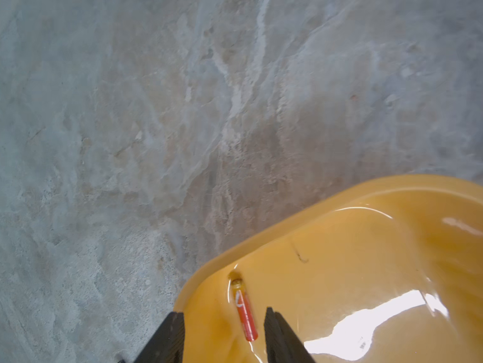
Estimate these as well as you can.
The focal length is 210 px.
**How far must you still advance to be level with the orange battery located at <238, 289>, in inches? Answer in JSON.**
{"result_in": 2.0}

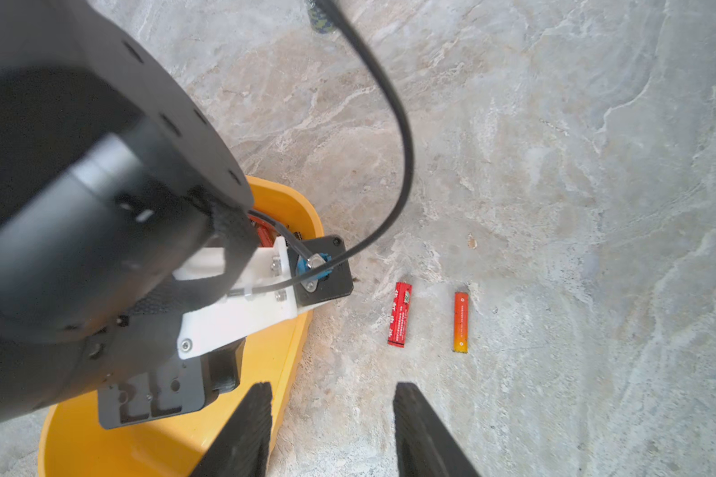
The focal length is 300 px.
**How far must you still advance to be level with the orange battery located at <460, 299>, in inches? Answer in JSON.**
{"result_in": 5.2}

